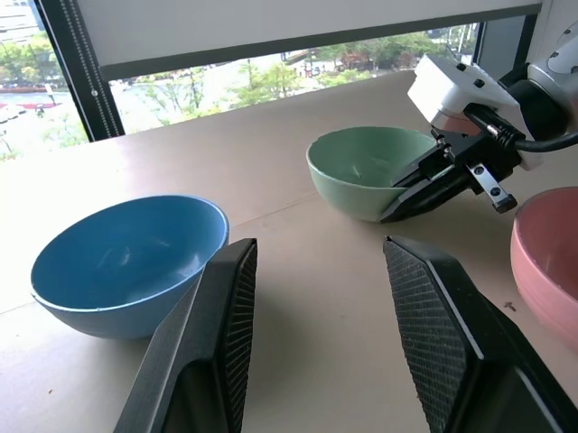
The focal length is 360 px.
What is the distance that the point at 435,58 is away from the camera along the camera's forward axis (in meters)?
0.241

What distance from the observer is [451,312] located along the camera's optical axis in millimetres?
65

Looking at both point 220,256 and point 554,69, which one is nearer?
point 220,256

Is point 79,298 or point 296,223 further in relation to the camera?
point 296,223

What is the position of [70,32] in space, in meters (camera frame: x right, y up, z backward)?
(-0.412, 0.350, -0.653)

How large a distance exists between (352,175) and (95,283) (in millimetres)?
271

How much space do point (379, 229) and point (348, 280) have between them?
74mm

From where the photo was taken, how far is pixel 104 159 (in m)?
0.564

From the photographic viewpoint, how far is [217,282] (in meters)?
0.073

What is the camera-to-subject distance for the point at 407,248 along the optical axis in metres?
0.088

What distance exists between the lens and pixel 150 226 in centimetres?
30.8

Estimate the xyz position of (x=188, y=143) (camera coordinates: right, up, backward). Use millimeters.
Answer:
(-169, 123, -583)

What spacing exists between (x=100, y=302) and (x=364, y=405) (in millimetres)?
207

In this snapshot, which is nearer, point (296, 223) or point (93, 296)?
point (93, 296)

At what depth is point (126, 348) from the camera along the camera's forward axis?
0.243 meters

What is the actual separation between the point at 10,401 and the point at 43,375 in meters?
0.020

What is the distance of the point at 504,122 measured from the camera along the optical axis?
0.214m

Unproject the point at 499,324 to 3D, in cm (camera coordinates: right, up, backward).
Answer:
(3.7, -1.9, -6.2)

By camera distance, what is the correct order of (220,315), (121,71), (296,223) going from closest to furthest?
(220,315) < (296,223) < (121,71)

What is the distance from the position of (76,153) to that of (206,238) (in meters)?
0.454

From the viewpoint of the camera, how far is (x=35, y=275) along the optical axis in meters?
0.233

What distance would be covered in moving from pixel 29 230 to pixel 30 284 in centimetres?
22.4

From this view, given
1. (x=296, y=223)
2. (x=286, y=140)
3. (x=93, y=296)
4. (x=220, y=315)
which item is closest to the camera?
(x=220, y=315)
